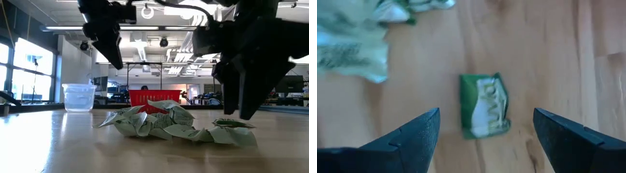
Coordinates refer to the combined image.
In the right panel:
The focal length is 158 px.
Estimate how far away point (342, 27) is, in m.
0.11
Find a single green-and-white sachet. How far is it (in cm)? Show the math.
Pixel: (484, 106)
Edges: (482, 75), (486, 137)
Size in pixels = sqrt((486 - 482)^2 + (137 - 75)^2) = 62 px
True size: about 4.7 cm
Depth = focal length * true size / size in pixels = 158 * 4.7 / 62 = 12.0 cm
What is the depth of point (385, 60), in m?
0.12
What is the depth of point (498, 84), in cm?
11.4
